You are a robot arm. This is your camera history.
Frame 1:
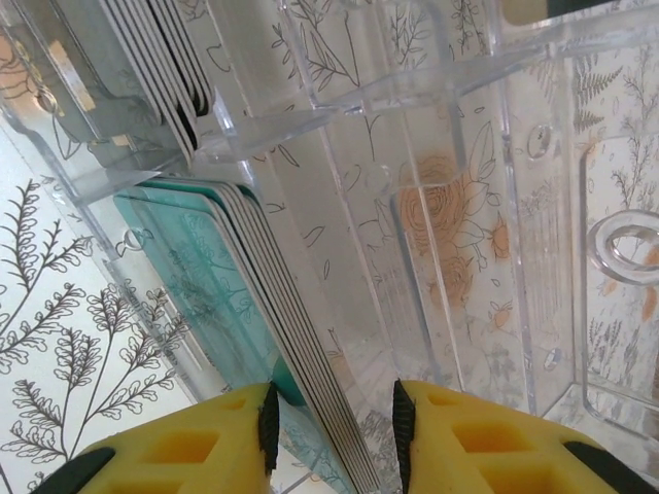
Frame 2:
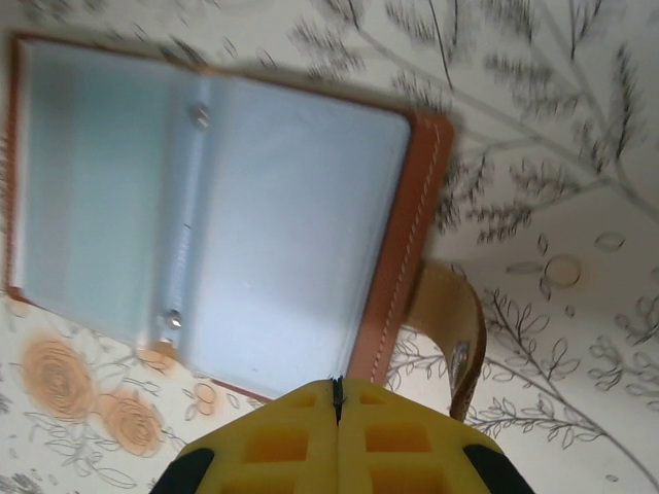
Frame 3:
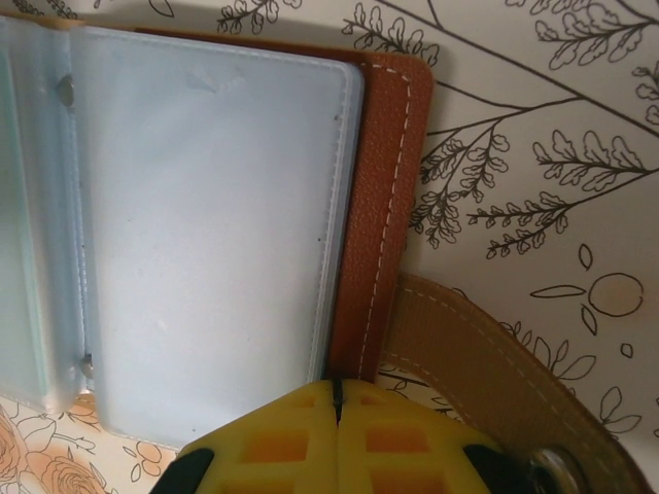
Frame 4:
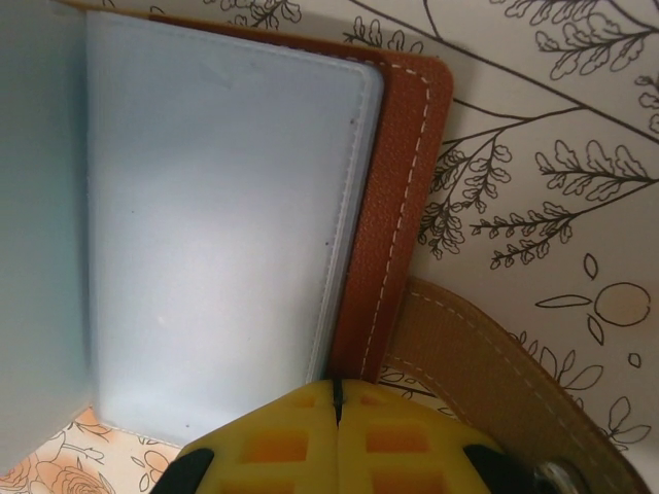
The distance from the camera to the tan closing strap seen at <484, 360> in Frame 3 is 0.077 meters.
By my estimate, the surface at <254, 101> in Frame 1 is 0.115 meters from the camera.
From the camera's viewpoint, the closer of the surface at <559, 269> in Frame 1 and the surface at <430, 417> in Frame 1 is the surface at <430, 417> in Frame 1.
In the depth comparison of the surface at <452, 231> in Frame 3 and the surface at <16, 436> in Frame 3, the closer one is the surface at <452, 231> in Frame 3.
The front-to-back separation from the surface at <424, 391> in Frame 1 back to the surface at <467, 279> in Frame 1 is 0.108 meters.
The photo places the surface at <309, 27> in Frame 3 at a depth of 0.076 meters.
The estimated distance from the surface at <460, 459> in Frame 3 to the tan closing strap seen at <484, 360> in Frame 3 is 0.022 meters.
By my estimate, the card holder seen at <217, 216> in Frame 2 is 0.125 meters from the camera.
